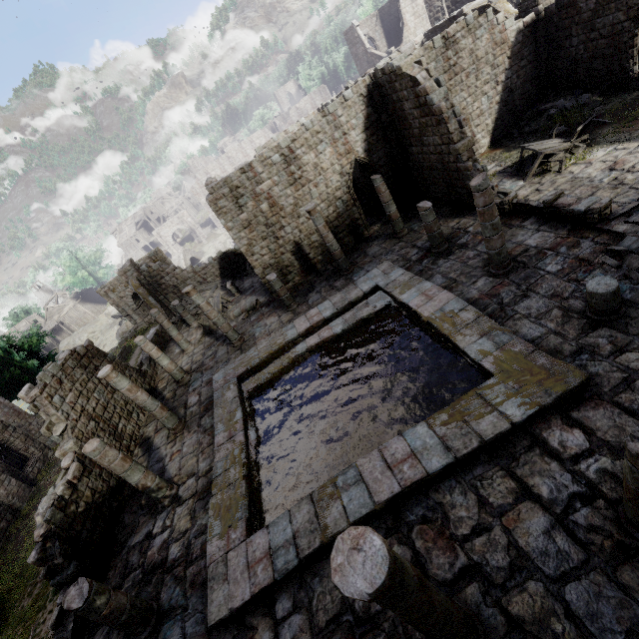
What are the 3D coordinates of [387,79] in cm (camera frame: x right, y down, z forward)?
(319, -1119, 1488)

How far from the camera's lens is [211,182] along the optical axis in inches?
674

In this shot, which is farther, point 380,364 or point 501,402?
point 380,364

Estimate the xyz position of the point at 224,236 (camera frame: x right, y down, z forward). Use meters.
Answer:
(-18.06, -15.79, 60.50)

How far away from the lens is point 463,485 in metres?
6.65

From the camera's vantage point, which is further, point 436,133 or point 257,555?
point 436,133

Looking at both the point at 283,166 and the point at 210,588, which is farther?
the point at 283,166

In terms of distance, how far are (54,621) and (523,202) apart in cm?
2035

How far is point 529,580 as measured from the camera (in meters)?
5.20

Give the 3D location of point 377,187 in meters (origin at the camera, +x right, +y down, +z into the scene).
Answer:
(2.83, -6.40, 15.46)

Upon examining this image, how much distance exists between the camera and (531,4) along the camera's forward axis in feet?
54.4

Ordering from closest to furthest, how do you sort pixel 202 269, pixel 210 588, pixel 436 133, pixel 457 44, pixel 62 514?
pixel 210 588 → pixel 62 514 → pixel 436 133 → pixel 457 44 → pixel 202 269

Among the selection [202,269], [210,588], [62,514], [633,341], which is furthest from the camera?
[202,269]

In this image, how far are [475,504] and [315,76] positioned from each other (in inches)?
3324

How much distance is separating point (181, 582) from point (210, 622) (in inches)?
75.4

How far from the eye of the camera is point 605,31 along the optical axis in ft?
48.6

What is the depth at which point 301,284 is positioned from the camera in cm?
1906

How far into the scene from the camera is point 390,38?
3578cm

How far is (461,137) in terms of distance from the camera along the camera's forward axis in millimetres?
13312

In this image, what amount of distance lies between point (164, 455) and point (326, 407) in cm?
747

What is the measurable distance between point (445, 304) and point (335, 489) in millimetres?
6680

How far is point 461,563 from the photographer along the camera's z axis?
5.75 meters

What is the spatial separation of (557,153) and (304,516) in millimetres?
17141
